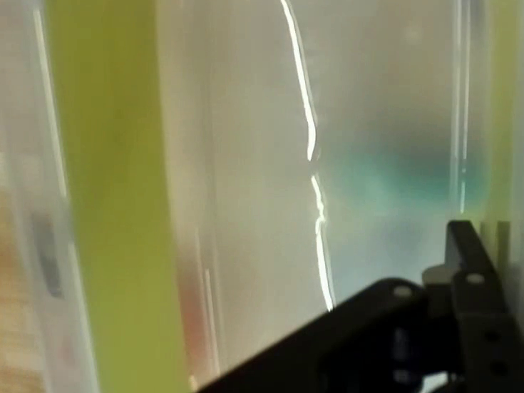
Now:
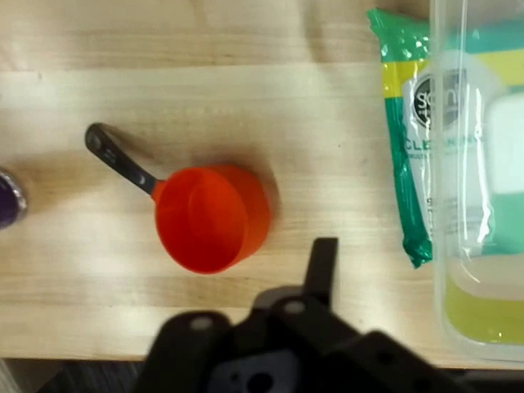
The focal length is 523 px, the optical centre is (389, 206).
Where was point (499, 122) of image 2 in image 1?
hidden
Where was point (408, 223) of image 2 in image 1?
hidden
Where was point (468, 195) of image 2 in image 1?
hidden
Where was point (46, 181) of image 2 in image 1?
out of view
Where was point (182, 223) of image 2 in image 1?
hidden
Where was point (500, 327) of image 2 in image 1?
out of view
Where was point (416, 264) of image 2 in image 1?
out of view
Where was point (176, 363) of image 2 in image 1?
on the gripper
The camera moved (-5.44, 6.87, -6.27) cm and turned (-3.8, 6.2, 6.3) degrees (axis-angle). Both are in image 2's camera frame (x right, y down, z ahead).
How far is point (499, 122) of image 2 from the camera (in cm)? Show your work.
In image 1: hidden, so can't triangulate
Estimated depth ≈ 31.0 cm
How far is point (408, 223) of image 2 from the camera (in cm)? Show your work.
In image 1: hidden, so can't triangulate
Estimated depth ≈ 34.8 cm
